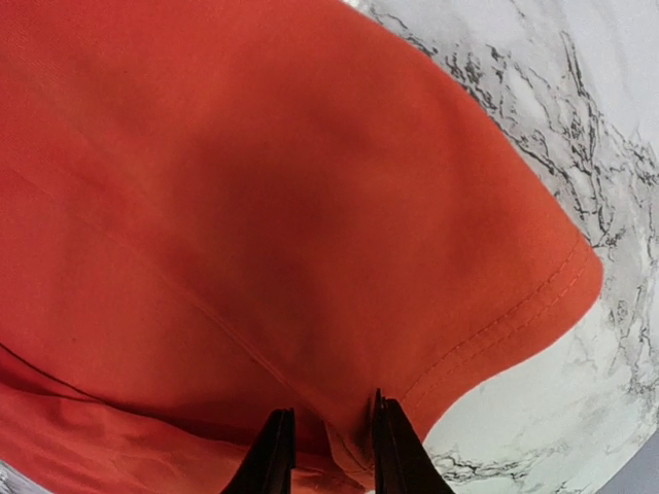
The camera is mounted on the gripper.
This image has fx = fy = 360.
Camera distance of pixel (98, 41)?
0.07 m or so.

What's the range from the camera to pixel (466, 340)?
Its depth is about 0.10 m.

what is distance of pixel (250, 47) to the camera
Estimated at 0.07 m.

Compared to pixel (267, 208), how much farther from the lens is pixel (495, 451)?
Roughly 0.05 m farther from the camera.

